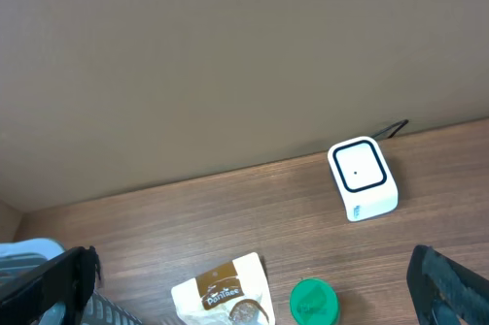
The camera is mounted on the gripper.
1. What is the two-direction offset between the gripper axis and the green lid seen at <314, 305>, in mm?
It's 86 mm to the right and 300 mm down.
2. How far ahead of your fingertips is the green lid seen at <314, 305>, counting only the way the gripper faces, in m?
Estimated 0.218 m.
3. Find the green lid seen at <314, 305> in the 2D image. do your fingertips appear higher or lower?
In the 2D image, the fingertips appear higher than the green lid seen at <314, 305>.
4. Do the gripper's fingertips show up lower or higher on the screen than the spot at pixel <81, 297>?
The gripper's fingertips are higher in the frame.
